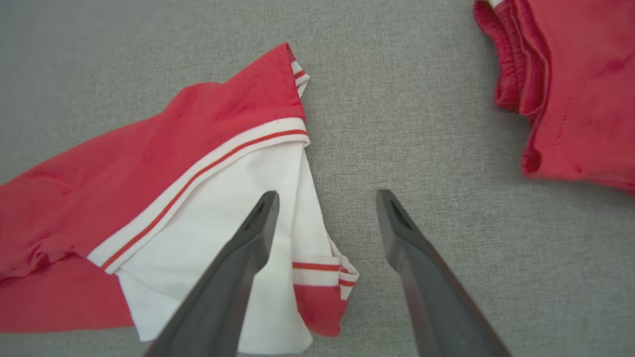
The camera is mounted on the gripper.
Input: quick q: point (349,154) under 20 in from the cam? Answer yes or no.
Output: yes
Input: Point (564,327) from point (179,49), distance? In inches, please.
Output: ~13.6 in
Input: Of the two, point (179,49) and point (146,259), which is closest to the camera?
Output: point (146,259)
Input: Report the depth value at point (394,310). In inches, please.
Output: ~6.0 in
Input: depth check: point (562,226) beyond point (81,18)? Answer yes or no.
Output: no
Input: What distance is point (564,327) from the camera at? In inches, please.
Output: ~5.5 in
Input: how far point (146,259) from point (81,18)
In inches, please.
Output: ~11.0 in
